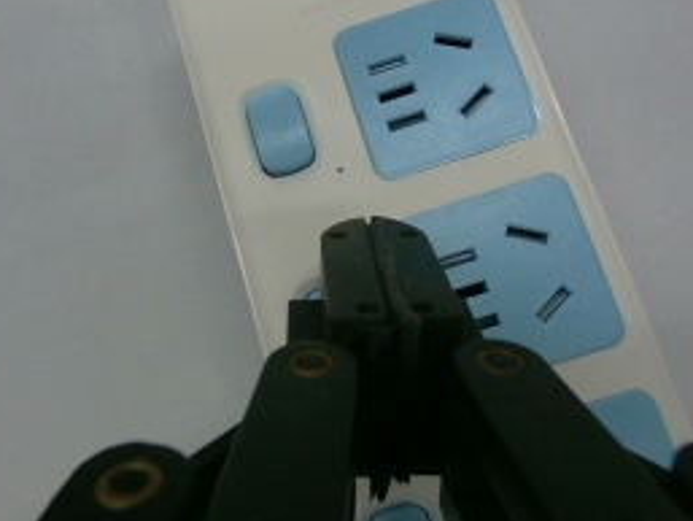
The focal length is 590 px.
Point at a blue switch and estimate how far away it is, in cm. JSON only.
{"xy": [276, 112], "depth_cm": 12.0}
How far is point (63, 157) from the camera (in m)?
0.16
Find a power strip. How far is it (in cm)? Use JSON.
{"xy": [378, 109], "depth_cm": 11.8}
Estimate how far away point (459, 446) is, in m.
0.07
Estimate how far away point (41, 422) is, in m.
0.14
